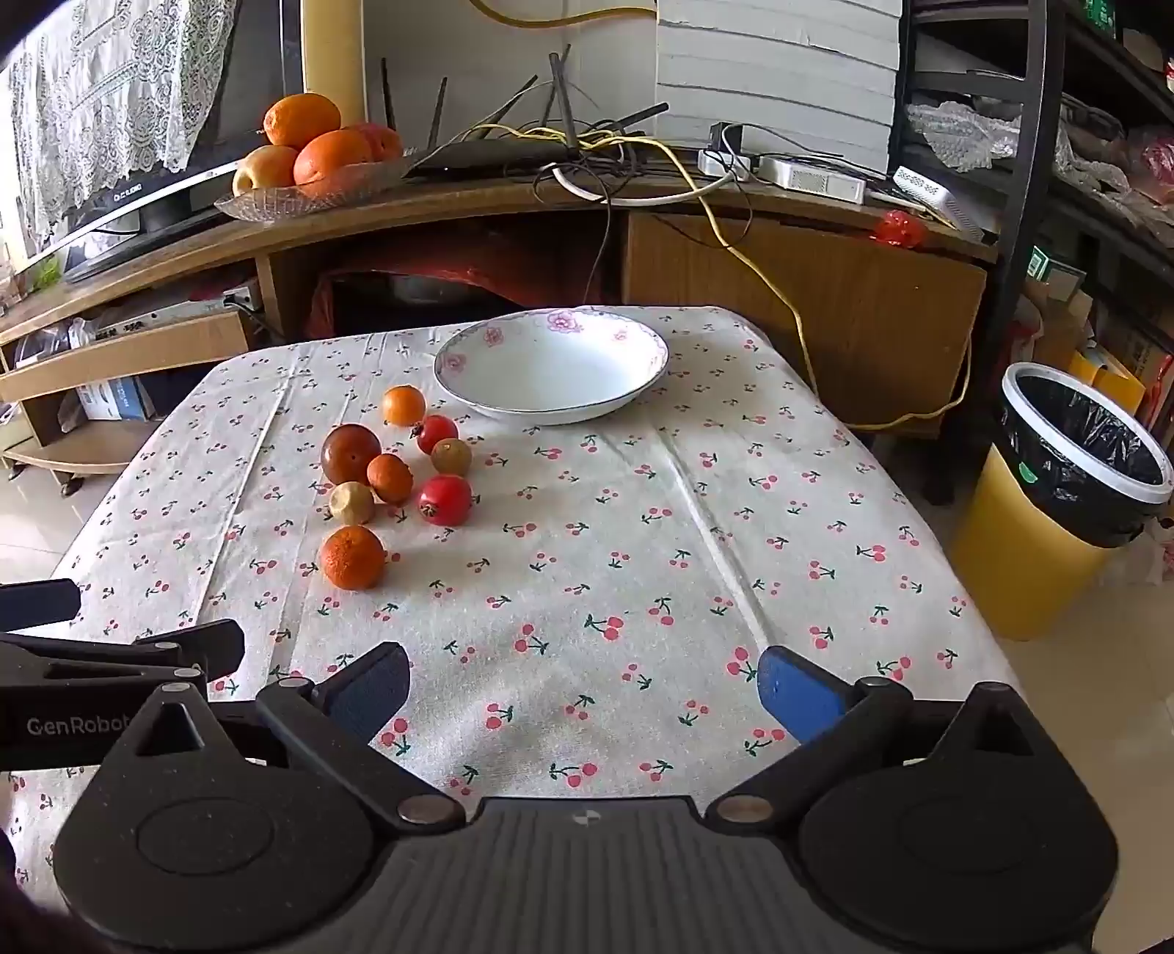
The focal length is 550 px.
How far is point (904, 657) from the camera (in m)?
0.23
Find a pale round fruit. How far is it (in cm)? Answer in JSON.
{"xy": [352, 501], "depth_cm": 30.0}
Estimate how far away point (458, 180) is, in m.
0.52
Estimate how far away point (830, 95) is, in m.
0.59
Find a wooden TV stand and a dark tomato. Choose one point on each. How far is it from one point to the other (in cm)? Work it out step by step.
Wooden TV stand: at (886, 316), depth ≈ 52.2 cm
Dark tomato: at (446, 494), depth ≈ 30.3 cm
Difference in the image plane ≈ 47.2 cm
Depth difference = 52.2 - 30.3 = 21.9 cm
Total distance = √(difference in the image plane² + depth difference²) = √(47.2² + 21.9²) = 52.0 cm
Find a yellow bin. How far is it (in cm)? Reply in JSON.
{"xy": [1021, 568], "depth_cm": 47.8}
